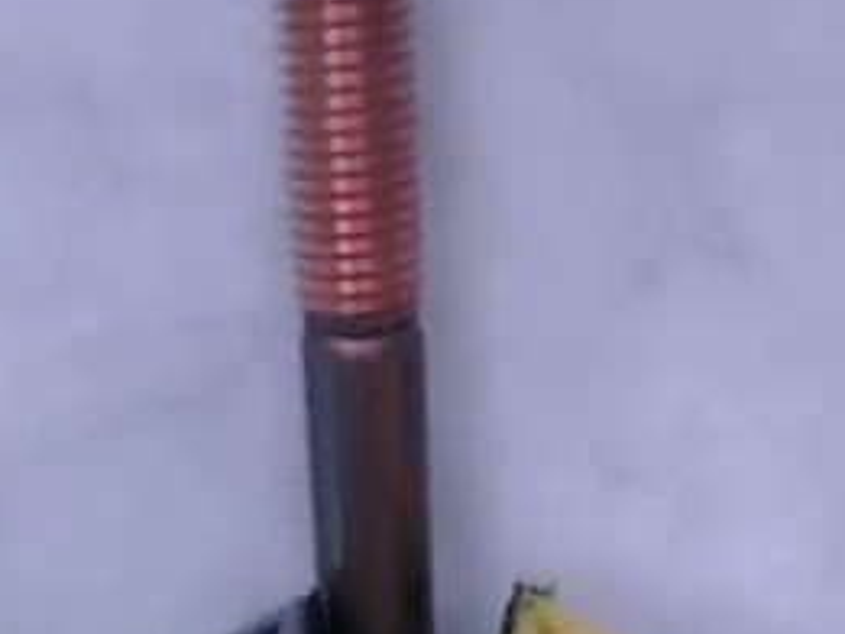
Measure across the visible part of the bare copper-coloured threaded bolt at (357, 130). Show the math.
Actual span ~ 1.0 cm
Edges: (286, 134), (412, 127)
Apparent span = sqrt((412 - 286)**2 + (134 - 127)**2) = 126 px
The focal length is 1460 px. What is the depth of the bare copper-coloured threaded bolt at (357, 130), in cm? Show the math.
Distance from the camera = focal length * actual span / apparent span = 1460 * 1.0 / 126 = 11.6 cm
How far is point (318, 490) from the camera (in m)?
0.13
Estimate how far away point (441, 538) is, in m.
0.14
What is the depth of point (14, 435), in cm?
12.9
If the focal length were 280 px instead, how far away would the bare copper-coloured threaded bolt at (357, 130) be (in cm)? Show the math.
Distance from the camera = focal length * actual span / apparent span = 280 * 1.0 / 126 = 2.2 cm
